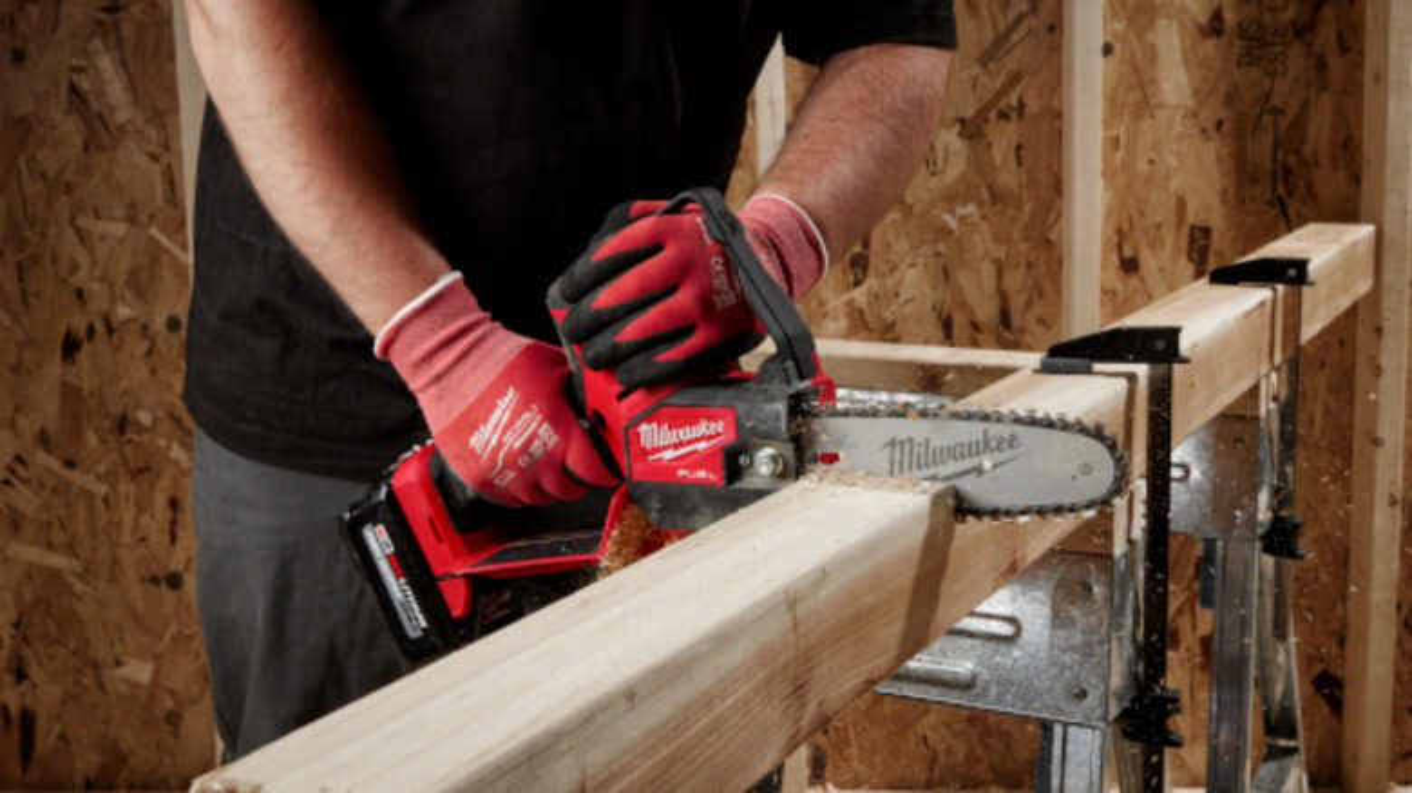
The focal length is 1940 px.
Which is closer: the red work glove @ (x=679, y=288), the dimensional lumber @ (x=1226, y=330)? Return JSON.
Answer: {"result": "red work glove"}
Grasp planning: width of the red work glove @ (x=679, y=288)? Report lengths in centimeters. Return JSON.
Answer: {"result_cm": 9.8}
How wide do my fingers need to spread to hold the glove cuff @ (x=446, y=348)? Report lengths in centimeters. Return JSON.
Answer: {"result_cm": 9.0}
